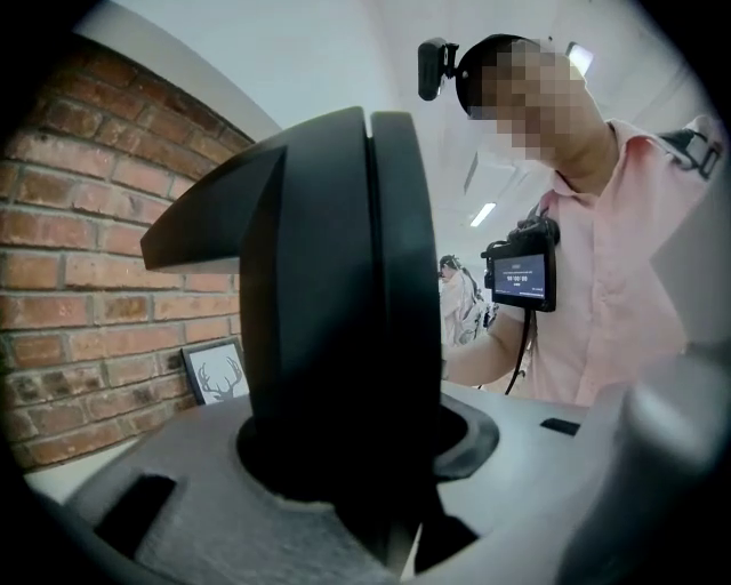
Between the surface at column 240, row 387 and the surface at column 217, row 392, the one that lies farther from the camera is the surface at column 240, row 387.
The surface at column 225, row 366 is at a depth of 33 cm.
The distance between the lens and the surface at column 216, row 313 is 34 cm.
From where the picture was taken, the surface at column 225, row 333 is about 36 cm away.
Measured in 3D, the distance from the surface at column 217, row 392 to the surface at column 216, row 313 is 18 cm.
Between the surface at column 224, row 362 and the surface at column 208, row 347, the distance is 5 cm.
